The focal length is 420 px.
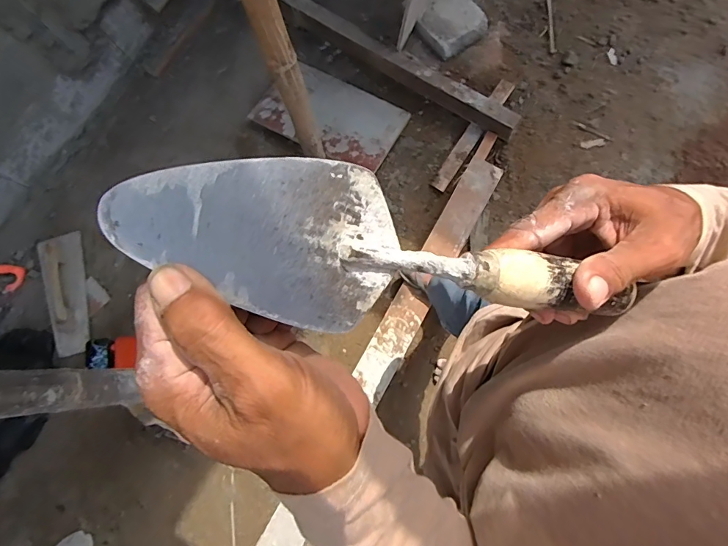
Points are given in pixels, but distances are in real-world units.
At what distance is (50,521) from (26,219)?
3.245 ft

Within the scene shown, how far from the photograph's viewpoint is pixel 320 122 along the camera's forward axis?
1.487m

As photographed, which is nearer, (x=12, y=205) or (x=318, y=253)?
(x=318, y=253)

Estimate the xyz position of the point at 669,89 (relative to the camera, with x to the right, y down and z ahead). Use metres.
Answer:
(1.085, -0.651, 1.420)

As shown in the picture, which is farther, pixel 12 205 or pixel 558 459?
pixel 12 205

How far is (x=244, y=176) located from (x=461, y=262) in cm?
11.4

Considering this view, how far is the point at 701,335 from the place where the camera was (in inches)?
8.32

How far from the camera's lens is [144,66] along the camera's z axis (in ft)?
5.137

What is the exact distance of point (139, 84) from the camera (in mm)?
1568

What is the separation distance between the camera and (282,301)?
0.212m

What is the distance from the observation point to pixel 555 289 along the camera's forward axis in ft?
0.754

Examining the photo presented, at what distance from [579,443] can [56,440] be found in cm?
179.0

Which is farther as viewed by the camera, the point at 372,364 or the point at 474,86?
the point at 474,86

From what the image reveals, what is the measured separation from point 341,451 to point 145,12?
5.809ft

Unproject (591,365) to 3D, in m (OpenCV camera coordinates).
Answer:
(0.152, 0.061, 0.271)

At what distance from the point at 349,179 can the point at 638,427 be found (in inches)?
8.11

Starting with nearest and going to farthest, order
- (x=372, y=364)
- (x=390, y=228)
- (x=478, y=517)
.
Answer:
(x=390, y=228), (x=478, y=517), (x=372, y=364)

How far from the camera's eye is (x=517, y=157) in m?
1.408

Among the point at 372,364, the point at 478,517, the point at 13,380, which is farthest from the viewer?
the point at 372,364

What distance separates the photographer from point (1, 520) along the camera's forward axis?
1291 mm

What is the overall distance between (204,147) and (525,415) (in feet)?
4.811

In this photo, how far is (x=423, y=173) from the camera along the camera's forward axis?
1426 mm

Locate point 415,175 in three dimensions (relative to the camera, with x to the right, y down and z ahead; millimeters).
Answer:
(180, -336, 1436)
